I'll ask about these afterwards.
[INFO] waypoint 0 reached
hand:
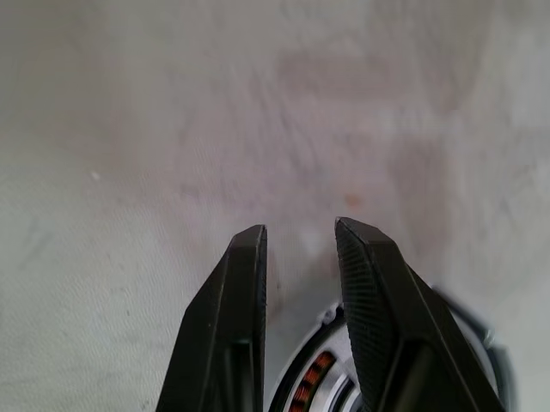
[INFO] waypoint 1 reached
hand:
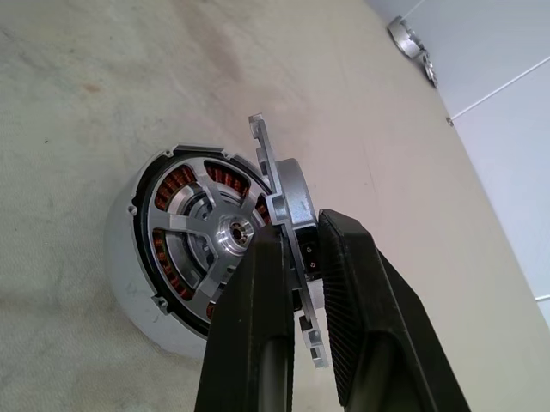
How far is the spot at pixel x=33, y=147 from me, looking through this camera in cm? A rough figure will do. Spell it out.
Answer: Fifteen centimetres.
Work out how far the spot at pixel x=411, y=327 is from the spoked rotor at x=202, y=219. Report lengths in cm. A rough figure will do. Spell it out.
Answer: Ten centimetres.
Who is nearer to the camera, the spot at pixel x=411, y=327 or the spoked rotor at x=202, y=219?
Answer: The spot at pixel x=411, y=327.
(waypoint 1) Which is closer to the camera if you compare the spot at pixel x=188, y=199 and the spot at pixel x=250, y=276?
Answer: The spot at pixel x=250, y=276.
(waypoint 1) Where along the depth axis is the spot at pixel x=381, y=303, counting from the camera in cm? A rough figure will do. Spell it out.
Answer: Six centimetres.
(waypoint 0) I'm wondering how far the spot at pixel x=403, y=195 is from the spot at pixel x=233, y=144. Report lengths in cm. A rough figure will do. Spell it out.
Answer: Eight centimetres.
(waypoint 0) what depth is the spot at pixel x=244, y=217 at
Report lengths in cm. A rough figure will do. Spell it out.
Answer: Twelve centimetres.
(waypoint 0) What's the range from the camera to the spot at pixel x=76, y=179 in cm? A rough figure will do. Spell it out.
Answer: Ten centimetres.
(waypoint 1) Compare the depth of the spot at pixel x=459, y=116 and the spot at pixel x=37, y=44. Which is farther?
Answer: The spot at pixel x=459, y=116.
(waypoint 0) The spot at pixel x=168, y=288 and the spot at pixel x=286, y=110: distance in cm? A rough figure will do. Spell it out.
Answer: Eight centimetres.
